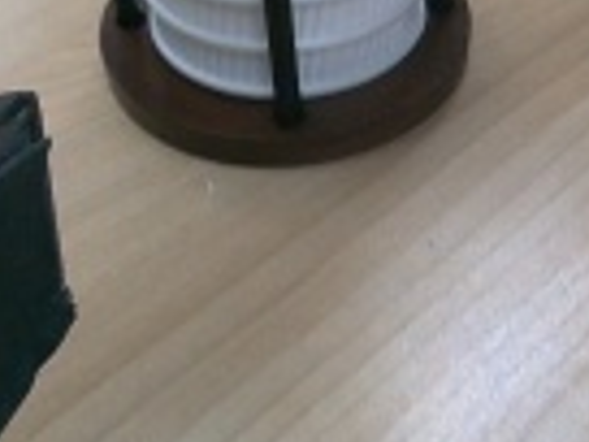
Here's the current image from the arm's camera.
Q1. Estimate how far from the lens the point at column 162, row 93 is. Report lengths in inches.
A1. It's about 9.9 inches away.

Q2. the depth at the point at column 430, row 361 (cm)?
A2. It's roughly 20.3 centimetres from the lens.

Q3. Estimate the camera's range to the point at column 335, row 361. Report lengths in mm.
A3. About 204 millimetres from the camera.

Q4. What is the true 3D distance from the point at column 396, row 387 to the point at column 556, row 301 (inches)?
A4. Looks like 1.7 inches.

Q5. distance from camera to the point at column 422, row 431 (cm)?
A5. It's 19.2 centimetres away.

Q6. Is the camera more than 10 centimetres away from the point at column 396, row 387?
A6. yep

